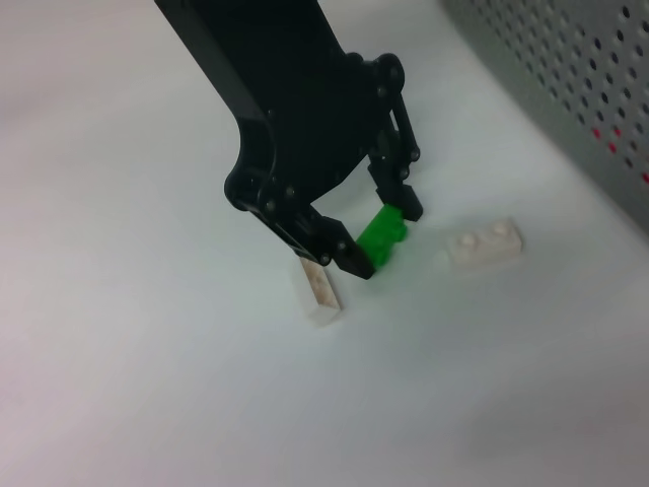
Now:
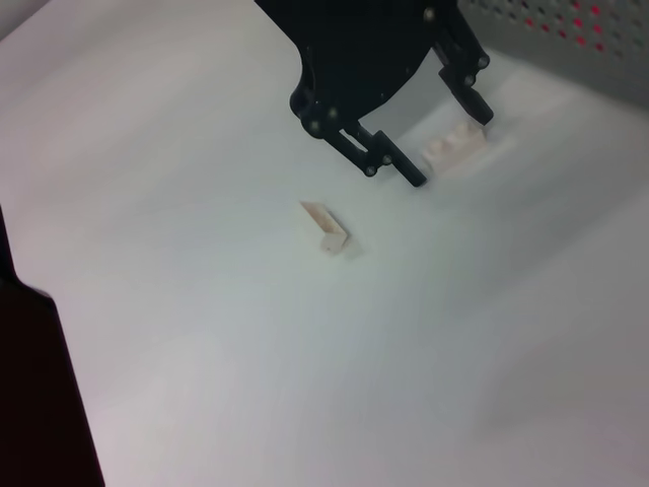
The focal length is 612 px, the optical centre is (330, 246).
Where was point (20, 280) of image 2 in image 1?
out of view
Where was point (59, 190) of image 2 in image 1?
[24, 123]
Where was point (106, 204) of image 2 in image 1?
[74, 162]
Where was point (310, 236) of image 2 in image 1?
[298, 294]
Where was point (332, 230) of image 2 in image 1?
[324, 298]
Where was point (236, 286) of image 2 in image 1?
[199, 323]
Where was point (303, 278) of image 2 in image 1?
[277, 342]
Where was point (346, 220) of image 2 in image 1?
[343, 290]
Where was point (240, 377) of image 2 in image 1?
[175, 439]
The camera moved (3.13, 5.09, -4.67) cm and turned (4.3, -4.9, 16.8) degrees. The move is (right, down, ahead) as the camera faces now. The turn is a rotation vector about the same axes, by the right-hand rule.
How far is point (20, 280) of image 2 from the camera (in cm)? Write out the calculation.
Match in image 1: out of view, so can't triangulate
Depth by eye ≈ 45.3 cm
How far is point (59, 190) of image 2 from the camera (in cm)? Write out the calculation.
Match in image 1: (24, 123)
Lens distortion: small
Corrected for the turn = (24, 123) rotated by (-4.3, 4.9, -16.8) degrees = (73, 255)
Shift in y = 255 - 190 = 65 px
Pixels from centre = 255 - 246 = 9 px
Depth = (focal length × move down - pixels from centre × move ahead) / shift = (612 × 5.09 - 9 × (-4.67)) / 65 = (3115.08 - (-42.03)) / 65 = 3157.11 / 65 = 48.6 cm
